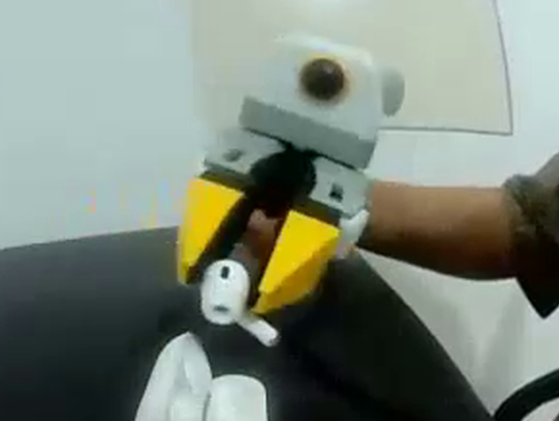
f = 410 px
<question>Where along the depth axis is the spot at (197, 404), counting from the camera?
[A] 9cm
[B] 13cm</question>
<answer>[A]</answer>
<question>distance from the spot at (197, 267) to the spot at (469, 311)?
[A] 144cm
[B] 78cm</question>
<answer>[B]</answer>
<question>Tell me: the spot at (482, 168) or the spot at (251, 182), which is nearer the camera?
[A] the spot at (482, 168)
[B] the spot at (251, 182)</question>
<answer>[B]</answer>
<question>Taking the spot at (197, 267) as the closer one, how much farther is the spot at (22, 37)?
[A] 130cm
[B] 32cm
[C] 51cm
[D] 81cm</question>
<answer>[C]</answer>
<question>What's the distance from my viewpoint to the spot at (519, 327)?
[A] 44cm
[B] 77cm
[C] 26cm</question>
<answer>[B]</answer>
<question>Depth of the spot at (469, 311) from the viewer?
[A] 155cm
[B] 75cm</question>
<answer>[B]</answer>
